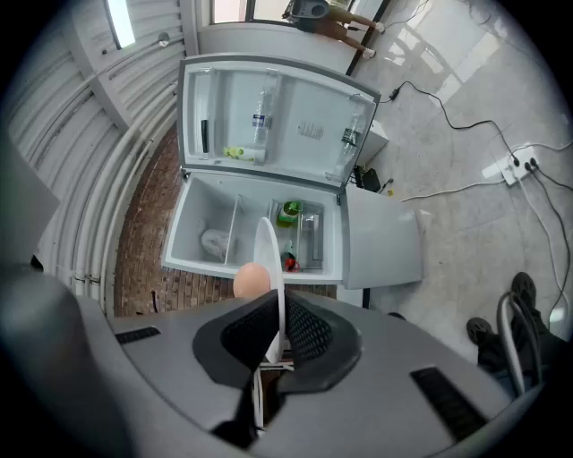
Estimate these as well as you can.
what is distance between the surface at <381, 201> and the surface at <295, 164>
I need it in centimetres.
56.3 centimeters

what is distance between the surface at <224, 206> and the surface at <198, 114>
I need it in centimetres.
63.2 centimeters

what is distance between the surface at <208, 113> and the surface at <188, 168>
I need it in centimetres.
27.9 centimeters

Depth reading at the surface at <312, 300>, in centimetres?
8.9 centimeters

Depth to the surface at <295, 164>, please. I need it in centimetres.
54.1 centimeters

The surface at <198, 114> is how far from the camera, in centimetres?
37.2 centimeters

